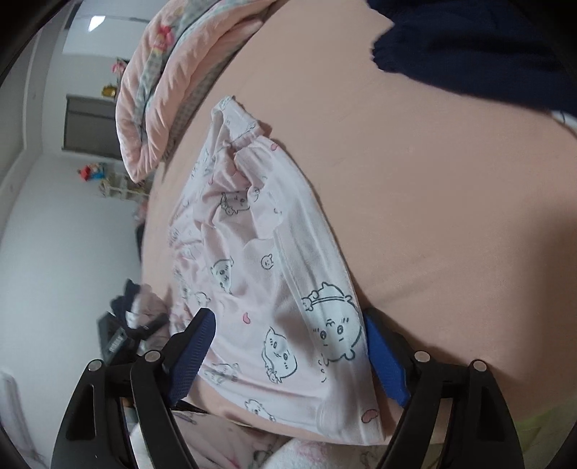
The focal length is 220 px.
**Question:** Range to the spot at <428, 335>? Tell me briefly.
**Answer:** Maybe 7.8 cm.

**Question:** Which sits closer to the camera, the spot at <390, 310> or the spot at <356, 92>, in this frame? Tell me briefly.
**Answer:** The closer one is the spot at <390, 310>.

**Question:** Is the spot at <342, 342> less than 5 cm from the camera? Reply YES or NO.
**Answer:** NO.

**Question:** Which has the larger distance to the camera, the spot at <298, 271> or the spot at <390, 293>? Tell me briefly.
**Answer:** I'd go with the spot at <298, 271>.

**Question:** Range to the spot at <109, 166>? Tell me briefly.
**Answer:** Approximately 199.2 cm.

